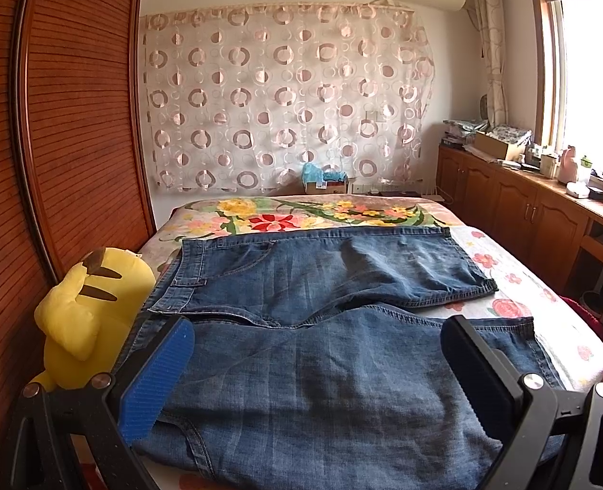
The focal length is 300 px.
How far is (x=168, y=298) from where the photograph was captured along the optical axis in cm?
37.6

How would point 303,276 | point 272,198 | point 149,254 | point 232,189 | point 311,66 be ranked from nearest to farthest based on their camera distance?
point 303,276 → point 149,254 → point 272,198 → point 311,66 → point 232,189

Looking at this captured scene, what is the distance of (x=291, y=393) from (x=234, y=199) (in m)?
1.390

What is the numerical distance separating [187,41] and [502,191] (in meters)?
2.308

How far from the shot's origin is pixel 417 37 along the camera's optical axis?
1657 mm

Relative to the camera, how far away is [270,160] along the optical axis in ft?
6.746

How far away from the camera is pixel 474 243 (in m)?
0.537

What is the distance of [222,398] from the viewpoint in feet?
0.759

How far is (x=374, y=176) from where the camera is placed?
2129 mm

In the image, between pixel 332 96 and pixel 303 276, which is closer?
pixel 303 276

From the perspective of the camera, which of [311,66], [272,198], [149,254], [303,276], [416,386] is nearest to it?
[416,386]

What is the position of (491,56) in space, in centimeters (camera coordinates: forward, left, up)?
(145.6, -135.0, 135.3)

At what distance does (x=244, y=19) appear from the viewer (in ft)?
5.156

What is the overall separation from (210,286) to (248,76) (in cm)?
183.6

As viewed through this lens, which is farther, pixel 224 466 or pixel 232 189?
pixel 232 189

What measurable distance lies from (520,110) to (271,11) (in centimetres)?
188.8

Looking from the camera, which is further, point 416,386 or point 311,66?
point 311,66

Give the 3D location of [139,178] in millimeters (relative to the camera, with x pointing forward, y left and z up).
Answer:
(1142, 726, 286)

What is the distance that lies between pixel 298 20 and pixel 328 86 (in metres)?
0.545

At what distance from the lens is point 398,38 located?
166.6 cm

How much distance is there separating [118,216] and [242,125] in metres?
1.234

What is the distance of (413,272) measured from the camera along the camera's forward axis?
44.3 cm

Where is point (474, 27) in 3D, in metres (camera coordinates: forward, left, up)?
(1.582, -1.382, 1.769)
